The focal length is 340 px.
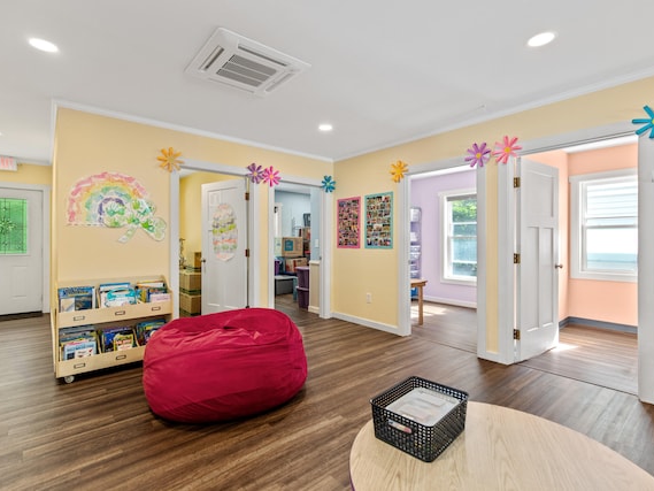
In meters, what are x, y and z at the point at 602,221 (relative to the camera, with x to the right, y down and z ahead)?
(3.90, -0.34, 4.88)

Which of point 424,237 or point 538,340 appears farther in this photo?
point 424,237

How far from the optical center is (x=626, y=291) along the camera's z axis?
464 cm

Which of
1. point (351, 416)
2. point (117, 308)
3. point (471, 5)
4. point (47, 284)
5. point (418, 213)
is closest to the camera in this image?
point (471, 5)

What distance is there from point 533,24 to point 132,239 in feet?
12.6

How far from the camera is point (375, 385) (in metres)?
2.92

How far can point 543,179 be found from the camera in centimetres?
372

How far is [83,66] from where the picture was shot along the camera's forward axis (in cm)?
254

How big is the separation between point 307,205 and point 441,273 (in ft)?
13.2

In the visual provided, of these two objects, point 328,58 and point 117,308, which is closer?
point 328,58

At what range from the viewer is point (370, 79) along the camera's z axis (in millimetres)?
2792

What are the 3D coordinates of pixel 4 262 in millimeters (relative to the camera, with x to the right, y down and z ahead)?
(-5171, 274, 5340)

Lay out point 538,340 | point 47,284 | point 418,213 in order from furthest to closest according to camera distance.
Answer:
1. point 418,213
2. point 47,284
3. point 538,340

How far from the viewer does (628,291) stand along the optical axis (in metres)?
4.64

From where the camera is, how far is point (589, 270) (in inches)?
196

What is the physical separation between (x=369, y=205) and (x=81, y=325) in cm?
367

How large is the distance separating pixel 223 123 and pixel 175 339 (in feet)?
8.11

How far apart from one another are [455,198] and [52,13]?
20.9ft

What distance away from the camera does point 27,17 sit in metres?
1.99

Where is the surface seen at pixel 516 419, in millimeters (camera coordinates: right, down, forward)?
(752, 688, 1362)

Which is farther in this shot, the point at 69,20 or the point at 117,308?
the point at 117,308

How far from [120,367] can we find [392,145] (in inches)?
161

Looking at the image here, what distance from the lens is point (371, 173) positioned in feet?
16.2
